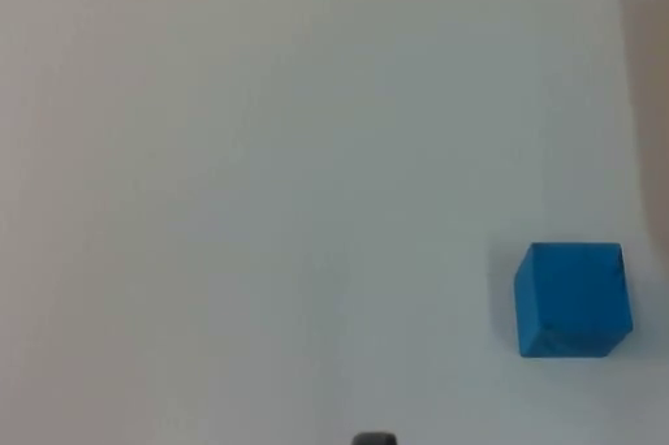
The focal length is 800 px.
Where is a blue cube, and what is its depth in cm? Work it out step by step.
Position in the image: (573, 299)
Edges: (514, 300), (629, 300)
Size in the image = 629 - 514 = 115 px
True size ≈ 6.3 cm
Depth = focal length * true size / size in the image = 800 * 6.3 / 115 = 43.8 cm
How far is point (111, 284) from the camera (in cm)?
44.1
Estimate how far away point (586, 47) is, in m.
0.55
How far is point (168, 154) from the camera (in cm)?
48.0
